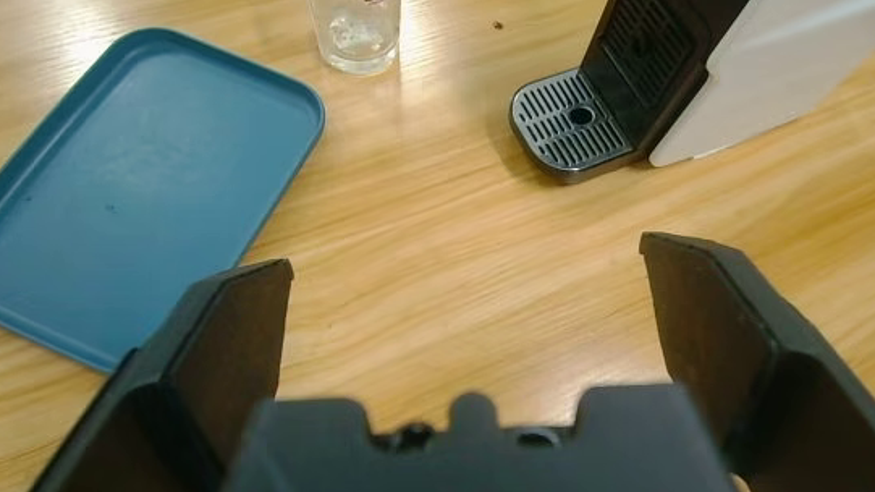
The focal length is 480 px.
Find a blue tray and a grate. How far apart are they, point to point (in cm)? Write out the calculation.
Blue tray: at (154, 172), depth ≈ 33.4 cm
Grate: at (647, 46), depth ≈ 30.8 cm
Offset across the image ≈ 34.2 cm
Depth offset = 33.4 − 30.8 = 2.6 cm
Straight-line distance = √(offset across the image² + depth offset²) = √(34.2² + 2.6²) = 34.3 cm
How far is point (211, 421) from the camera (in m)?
0.083
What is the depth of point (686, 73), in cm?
29.2
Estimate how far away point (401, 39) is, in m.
0.403
